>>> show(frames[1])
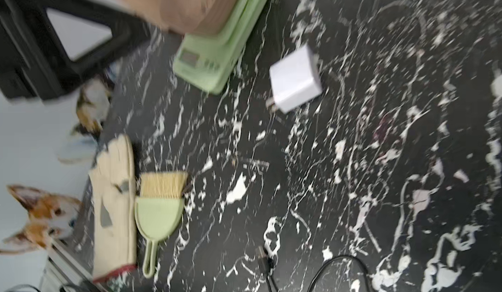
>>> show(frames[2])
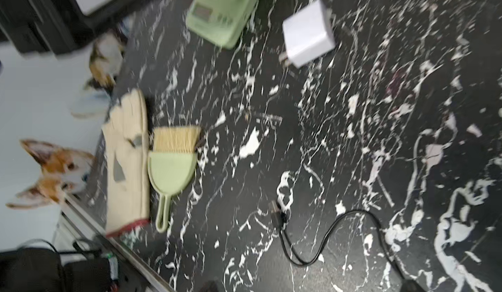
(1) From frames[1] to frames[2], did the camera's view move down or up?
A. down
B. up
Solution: A
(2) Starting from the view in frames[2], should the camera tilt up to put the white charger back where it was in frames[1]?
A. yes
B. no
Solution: A
